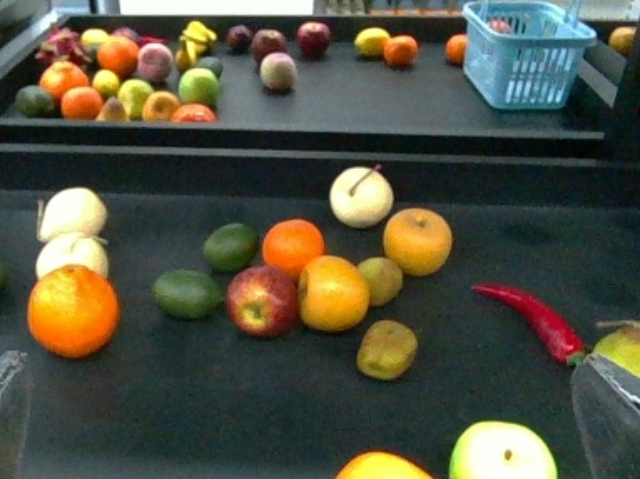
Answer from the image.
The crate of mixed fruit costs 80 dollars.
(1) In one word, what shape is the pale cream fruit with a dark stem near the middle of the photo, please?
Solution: Round
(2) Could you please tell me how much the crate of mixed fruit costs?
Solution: 80 dollars
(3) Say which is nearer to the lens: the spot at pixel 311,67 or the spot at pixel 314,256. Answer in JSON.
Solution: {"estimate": "spot at pixel 314,256"}
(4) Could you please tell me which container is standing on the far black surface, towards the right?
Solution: A light blue basket
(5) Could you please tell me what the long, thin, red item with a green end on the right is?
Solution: It is a red chili pepper.
